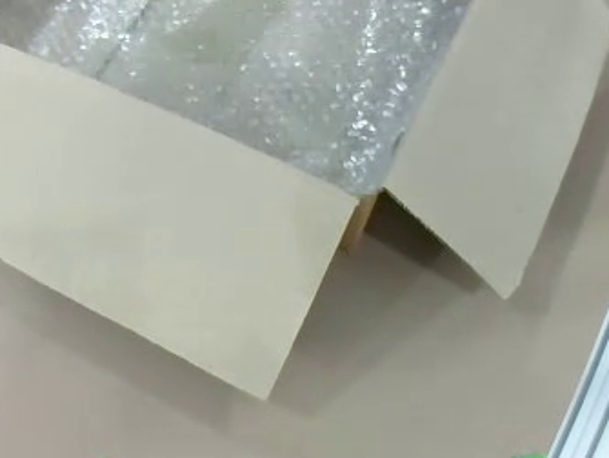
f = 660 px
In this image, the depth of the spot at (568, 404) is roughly 396 millimeters.
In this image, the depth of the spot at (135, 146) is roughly 367 millimeters.
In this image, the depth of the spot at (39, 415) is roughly 392 millimeters.
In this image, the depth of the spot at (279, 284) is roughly 357 millimeters.
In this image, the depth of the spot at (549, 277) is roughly 421 millimeters.
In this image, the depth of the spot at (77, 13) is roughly 466 millimeters.
